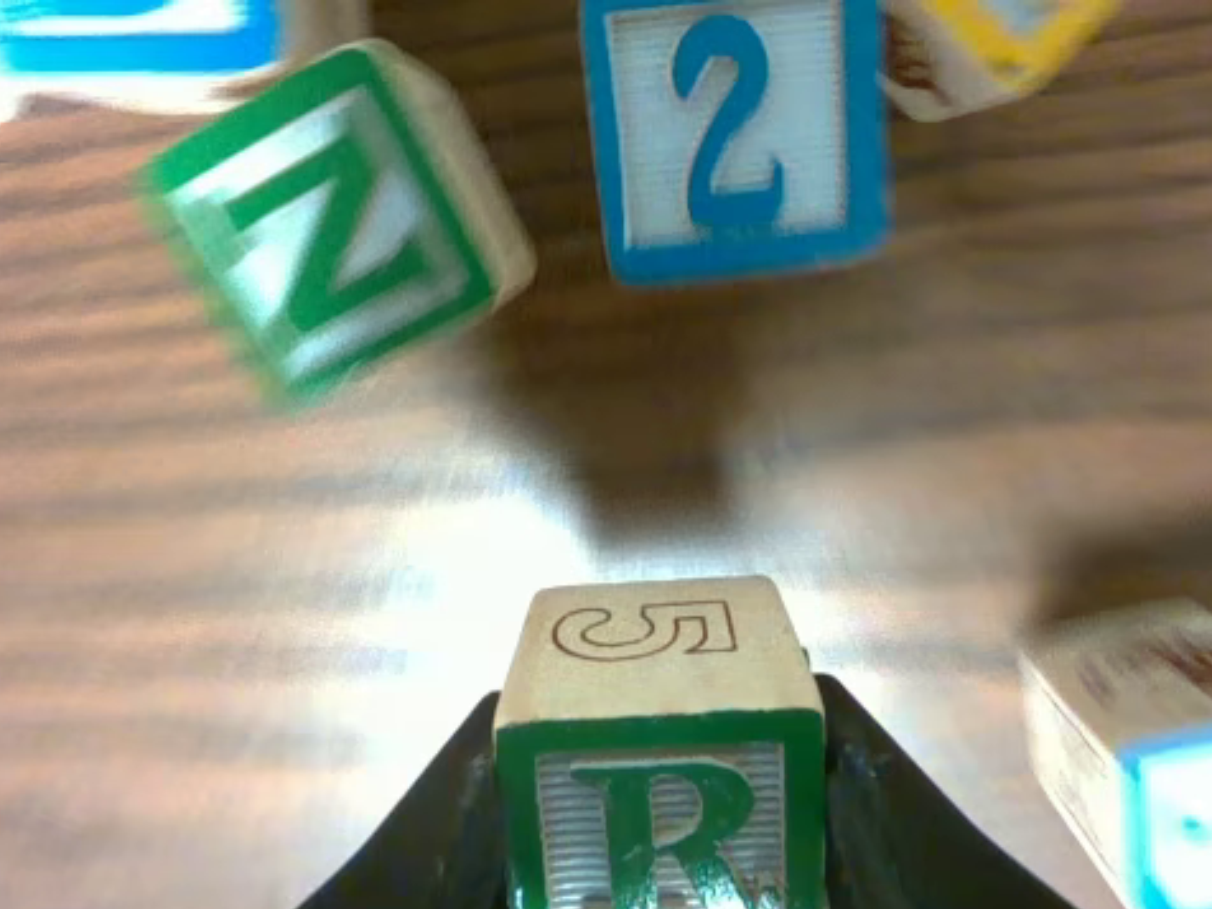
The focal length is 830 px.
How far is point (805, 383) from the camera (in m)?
0.12
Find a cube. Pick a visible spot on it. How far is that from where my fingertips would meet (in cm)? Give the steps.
Where the fingertips would meet: pixel (642, 758), depth ≈ 9.5 cm
Cube: pixel (350, 238), depth ≈ 8.7 cm
Forward = object depth - fingertip depth = 8.7 - 9.5 = -0.8 cm
Right of the fingertips ≈ -3.1 cm
Down from the fingertips ≈ -5.8 cm
Distance = √(forward² + right² + down²) = √((-0.8)² + (-3.1)² + (-5.8)²) = 6.6 cm
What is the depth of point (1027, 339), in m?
0.12
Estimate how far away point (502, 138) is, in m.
0.11
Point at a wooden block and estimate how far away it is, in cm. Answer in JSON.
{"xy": [976, 52], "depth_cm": 8.3}
